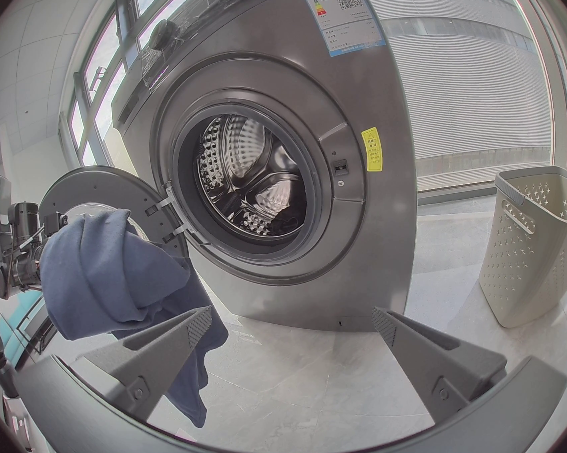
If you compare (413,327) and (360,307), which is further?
(360,307)

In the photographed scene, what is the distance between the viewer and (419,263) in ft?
1.790

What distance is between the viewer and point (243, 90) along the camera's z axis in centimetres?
20.4

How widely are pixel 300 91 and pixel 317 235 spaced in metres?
0.219

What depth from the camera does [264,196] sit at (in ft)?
2.067

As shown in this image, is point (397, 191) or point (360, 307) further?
point (360, 307)

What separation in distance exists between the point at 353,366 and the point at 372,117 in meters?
0.537

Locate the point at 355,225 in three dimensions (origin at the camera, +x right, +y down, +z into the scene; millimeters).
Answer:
(112, -2, 258)

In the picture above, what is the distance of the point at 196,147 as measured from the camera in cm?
33.1

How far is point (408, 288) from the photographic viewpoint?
0.923ft

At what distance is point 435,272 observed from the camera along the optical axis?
0.478 meters

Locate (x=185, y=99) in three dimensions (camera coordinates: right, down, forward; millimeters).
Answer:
(-173, -220, 236)

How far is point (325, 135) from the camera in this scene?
0.207 meters

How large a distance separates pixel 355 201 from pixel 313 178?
0.070 metres

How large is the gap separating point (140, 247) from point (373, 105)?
29.4 centimetres

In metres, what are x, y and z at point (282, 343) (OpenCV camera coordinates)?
(-0.003, 0.374, 0.491)

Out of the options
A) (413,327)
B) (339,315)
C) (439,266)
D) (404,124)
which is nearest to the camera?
(413,327)

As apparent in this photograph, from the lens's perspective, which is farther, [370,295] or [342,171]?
[370,295]

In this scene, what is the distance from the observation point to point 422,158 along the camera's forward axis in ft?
2.404

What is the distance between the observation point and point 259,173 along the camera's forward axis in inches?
22.96

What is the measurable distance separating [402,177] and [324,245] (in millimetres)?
167

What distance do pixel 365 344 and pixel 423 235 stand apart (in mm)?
555

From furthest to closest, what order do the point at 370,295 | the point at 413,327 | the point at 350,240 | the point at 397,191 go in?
the point at 370,295
the point at 350,240
the point at 397,191
the point at 413,327
